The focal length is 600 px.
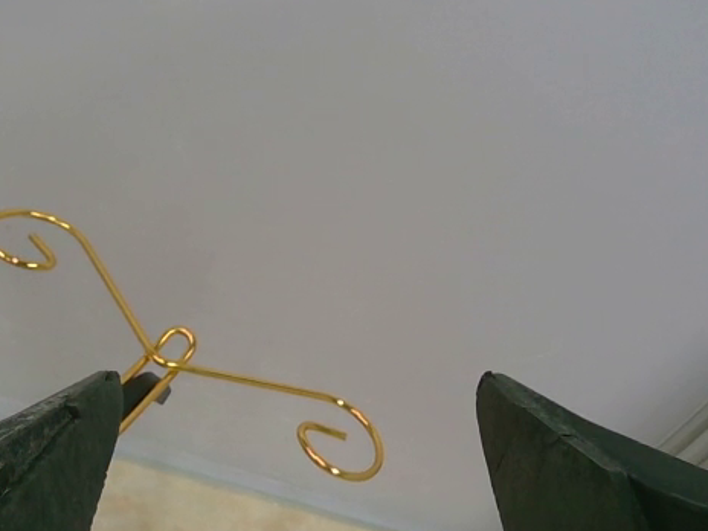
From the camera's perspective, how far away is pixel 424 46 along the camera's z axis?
1.361ft

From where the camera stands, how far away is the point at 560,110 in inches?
17.34

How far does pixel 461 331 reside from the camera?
53.4 centimetres

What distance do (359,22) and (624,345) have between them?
365 mm

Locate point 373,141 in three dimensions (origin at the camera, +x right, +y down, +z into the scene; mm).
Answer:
(13, -90, 445)

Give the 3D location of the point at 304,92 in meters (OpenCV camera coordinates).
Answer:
(-0.035, -0.121, 0.425)

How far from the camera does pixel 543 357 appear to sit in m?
0.553

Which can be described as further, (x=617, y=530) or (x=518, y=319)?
(x=518, y=319)

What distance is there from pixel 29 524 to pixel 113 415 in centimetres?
4.5

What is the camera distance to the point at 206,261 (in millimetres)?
488

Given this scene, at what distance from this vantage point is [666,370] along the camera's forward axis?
22.28 inches

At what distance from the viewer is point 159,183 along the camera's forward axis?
0.454 meters

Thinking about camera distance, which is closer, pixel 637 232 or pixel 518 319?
pixel 637 232

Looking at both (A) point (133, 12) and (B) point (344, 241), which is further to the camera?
(B) point (344, 241)

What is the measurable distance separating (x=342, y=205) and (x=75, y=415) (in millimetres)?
364

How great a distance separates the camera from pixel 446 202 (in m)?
0.472

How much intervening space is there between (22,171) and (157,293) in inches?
5.57

